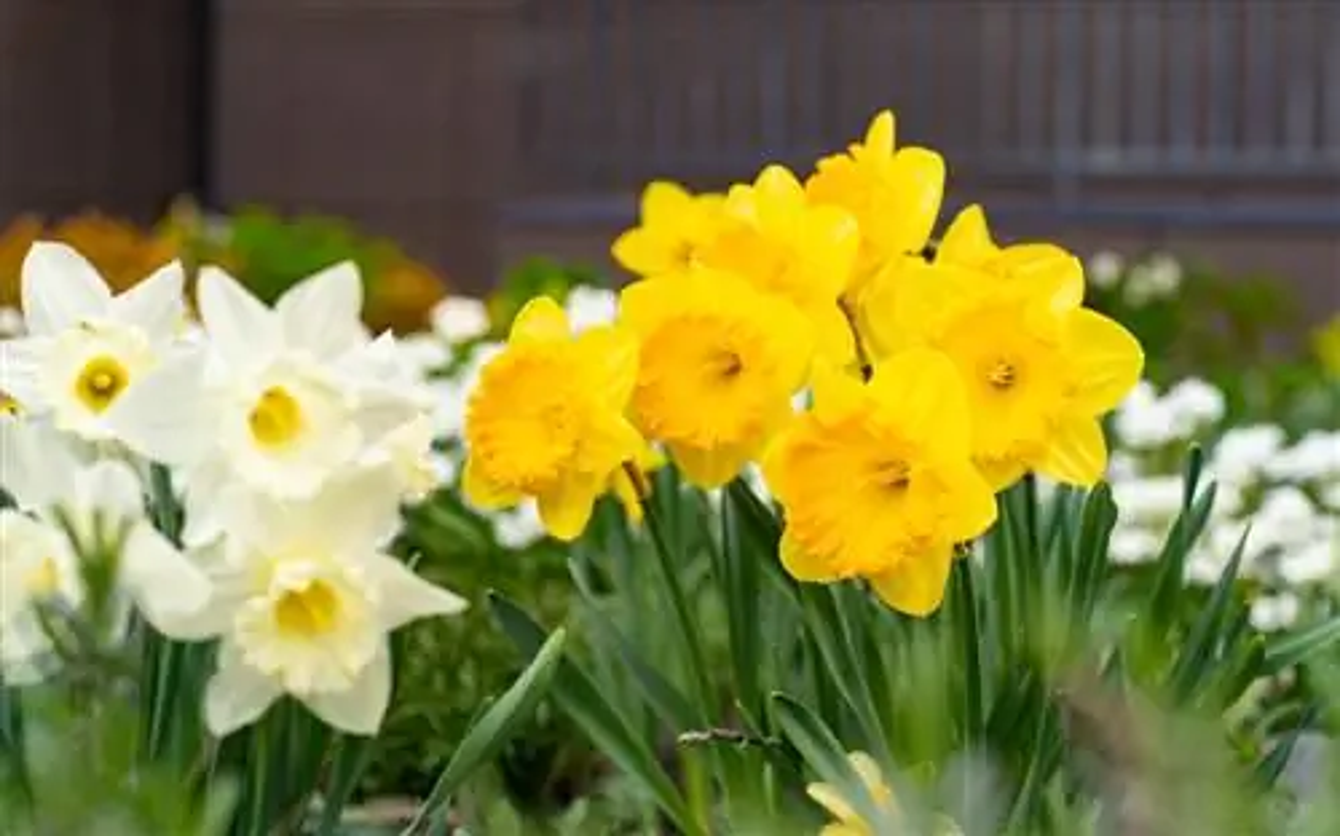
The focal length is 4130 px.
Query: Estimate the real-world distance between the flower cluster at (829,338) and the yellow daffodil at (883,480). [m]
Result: 0.09
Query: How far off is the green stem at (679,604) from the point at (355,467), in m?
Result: 0.30
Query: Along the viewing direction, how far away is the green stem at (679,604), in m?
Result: 1.55
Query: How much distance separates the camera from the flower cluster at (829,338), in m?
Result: 1.41
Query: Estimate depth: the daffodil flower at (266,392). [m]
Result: 1.28
